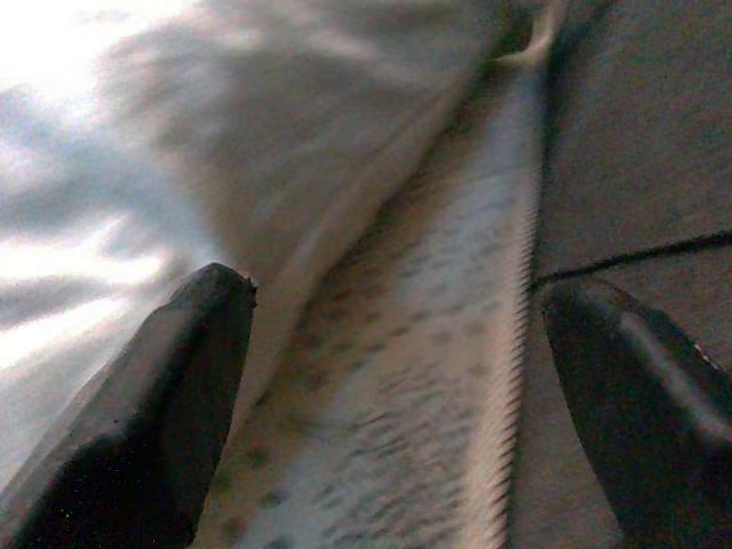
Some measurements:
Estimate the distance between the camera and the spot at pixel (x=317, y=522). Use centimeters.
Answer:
17.2 centimeters.
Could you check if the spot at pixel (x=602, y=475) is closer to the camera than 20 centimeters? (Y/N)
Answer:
Y.
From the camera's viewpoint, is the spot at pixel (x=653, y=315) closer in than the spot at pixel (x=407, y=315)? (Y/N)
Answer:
Y.
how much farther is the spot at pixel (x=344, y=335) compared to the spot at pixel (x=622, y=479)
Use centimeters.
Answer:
15.6 centimeters.
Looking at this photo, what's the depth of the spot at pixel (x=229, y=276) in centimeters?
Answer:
9.0 centimeters.
